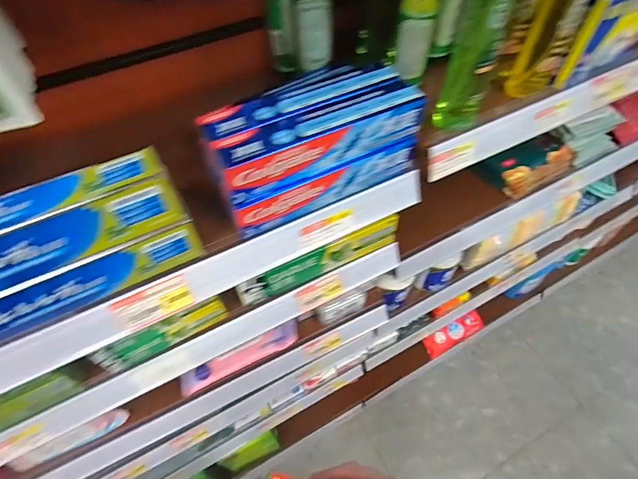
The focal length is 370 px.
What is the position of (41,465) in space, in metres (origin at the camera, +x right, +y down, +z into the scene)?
(-0.423, 0.345, 0.556)

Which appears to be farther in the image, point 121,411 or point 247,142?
point 121,411

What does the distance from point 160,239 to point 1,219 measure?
10.8 cm

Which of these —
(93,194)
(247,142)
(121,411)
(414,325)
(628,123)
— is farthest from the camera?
(414,325)

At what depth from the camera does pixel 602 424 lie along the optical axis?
1.605m

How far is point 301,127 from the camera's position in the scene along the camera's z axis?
338 mm

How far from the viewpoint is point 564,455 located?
4.967 ft

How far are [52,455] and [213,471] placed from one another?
2.643 ft

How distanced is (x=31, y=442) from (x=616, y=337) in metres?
2.275

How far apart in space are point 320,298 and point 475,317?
1188mm

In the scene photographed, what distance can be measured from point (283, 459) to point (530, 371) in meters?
1.162

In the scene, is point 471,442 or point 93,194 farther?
point 471,442

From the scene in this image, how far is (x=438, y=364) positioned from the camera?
1584 mm

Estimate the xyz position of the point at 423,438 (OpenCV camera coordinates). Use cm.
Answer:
(43.6, 82.8, 153.9)

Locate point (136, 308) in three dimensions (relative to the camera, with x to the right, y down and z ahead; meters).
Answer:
(-0.174, 0.067, 0.354)

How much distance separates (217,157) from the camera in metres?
0.321

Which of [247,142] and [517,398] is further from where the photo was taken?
[517,398]

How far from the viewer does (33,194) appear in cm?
27.0

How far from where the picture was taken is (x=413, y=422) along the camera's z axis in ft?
5.085

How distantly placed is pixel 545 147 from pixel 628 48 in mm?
283

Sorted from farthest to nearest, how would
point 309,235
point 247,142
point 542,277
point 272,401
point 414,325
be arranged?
point 542,277 > point 414,325 > point 272,401 > point 309,235 > point 247,142

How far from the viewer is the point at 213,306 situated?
1.552 feet

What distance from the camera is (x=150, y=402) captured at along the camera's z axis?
24.00 inches
